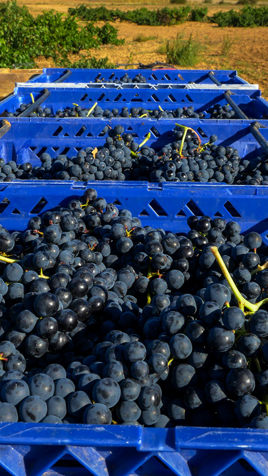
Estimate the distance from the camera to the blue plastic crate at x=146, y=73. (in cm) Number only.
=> 109.6
